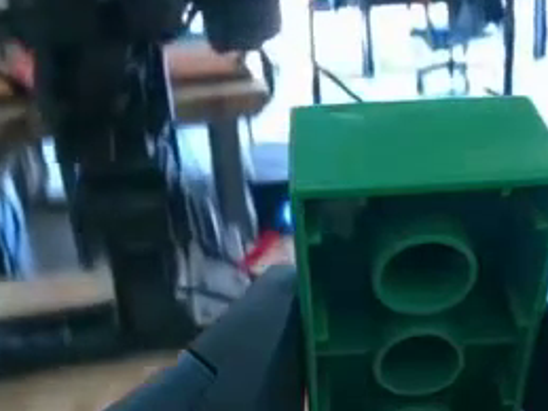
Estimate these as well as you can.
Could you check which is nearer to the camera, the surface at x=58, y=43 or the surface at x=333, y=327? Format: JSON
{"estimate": "surface at x=333, y=327"}
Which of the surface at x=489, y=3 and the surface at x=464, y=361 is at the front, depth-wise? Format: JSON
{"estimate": "surface at x=464, y=361"}
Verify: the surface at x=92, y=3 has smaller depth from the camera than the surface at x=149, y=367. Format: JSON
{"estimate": true}
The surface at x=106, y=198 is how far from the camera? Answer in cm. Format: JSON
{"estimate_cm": 51}
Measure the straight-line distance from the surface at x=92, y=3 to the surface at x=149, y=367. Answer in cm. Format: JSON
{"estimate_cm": 32}
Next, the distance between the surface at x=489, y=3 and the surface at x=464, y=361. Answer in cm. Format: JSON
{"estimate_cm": 439}
